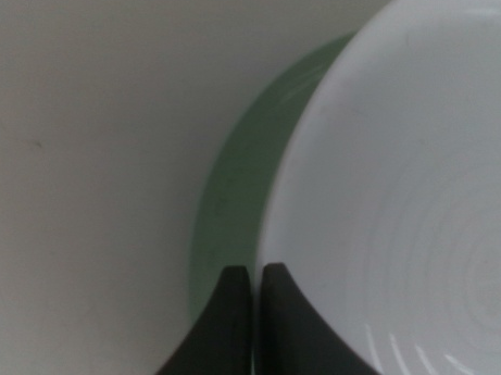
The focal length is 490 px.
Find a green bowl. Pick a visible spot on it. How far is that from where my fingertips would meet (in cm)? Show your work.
Where the fingertips would meet: at (258, 307), depth ≈ 11.9 cm
Green bowl: at (240, 178), depth ≈ 18.4 cm
Forward = object depth - fingertip depth = 18.4 - 11.9 = 6.5 cm
Right of the fingertips ≈ -0.4 cm
Down from the fingertips ≈ -3.1 cm
Total distance = sqrt(forward^2 + right^2 + down^2) = sqrt(6.5^2 + (-0.4)^2 + (-3.1)^2) = 7.2 cm
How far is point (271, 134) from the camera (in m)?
0.189
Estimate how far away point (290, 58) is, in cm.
19.5
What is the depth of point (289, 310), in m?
0.093
